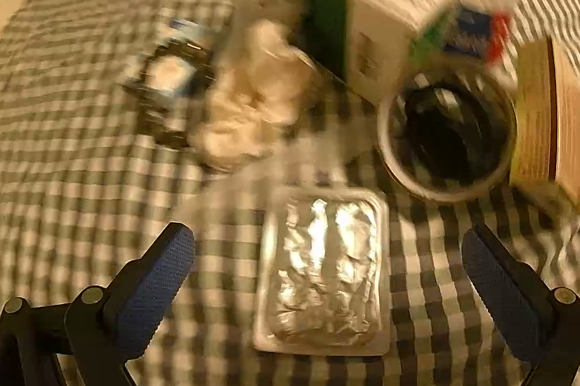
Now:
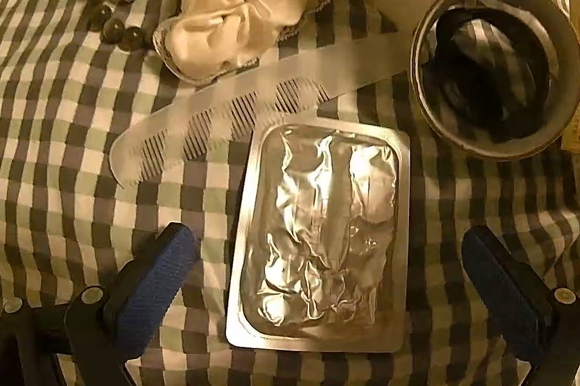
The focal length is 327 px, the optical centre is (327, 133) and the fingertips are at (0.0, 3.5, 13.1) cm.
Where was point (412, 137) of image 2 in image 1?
[388, 193]
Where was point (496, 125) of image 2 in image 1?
[464, 174]
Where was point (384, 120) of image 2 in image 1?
[366, 183]
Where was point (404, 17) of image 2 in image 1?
[377, 99]
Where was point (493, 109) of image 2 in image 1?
[458, 160]
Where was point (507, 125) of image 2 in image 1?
[471, 172]
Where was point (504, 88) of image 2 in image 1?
[468, 142]
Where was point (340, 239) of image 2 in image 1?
[334, 272]
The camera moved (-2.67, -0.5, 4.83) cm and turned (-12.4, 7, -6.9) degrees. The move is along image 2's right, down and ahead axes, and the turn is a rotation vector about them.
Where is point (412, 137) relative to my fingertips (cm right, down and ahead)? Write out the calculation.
In image 1: (388, 193)
Lens distortion: small
Without the rotation = (388, 193) rotated by (12.4, -7, 6.9) degrees = (343, 126)
Shift in x = 343 − 412 = -69 px
Pixels from centre = 343 − 327 = 16 px
Depth = (focal length × move right − pixels from centre × move ahead) / shift = (327 × (-2.67) − 16 × 4.83) / (-69) = (-873.09 − 77.28) / (-69) = -950.37 / (-69) = 13.8 cm
Right of the camera = (x − centre x) × depth / focal length = (412 − 327) × 13.8 / 327 = 3.6 cm
Down from the camera = (y − centre y) × depth / focal length = (137 − 133) × 13.8 / 327 = 0.2 cm
Offset = (right, down, depth) − fingertips = (3.6, 0.2, 13.8) − (0.0, 3.5, 13.1) = (3.6, -3.3, 0.7) cm
Between the fingers? no
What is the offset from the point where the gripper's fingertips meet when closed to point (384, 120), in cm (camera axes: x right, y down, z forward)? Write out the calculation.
In image 1: (366, 183)
Lens distortion: small
Without the rotation = (366, 183) rotated by (12.4, -7, 6.9) degrees = (324, 114)
Shift in x = 324 − 384 = -60 px
Pixels from centre = 324 − 327 = -3 px
Depth = (focal length × move right − pixels from centre × move ahead) / shift = (327 × (-2.67) − (-3) × 4.83) / (-60) = (-873.09 − (-14.49)) / (-60) = -858.6 / (-60) = 14.3 cm
Right of the camera = (x − centre x) × depth / focal length = (384 − 327) × 14.3 / 327 = 2.5 cm
Down from the camera = (y − centre y) × depth / focal length = (120 − 133) × 14.3 / 327 = -0.6 cm
Offset = (right, down, depth) − fingertips = (2.5, -0.6, 14.3) − (0.0, 3.5, 13.1) = (2.5, -4.1, 1.2) cm
Between the fingers? no
